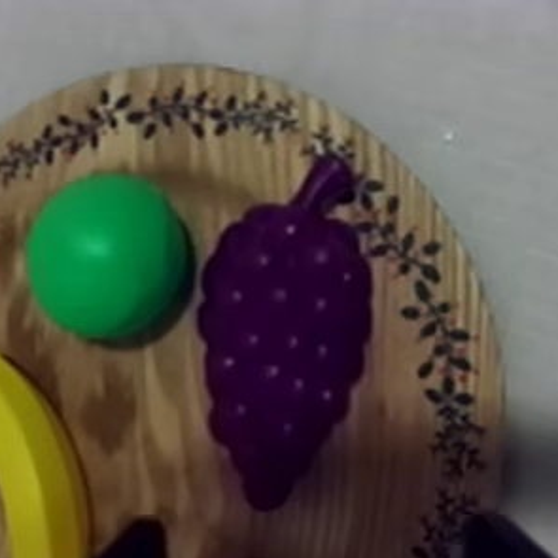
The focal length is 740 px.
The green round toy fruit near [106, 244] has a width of 6.6 cm.
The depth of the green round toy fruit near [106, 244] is 28.1 cm.
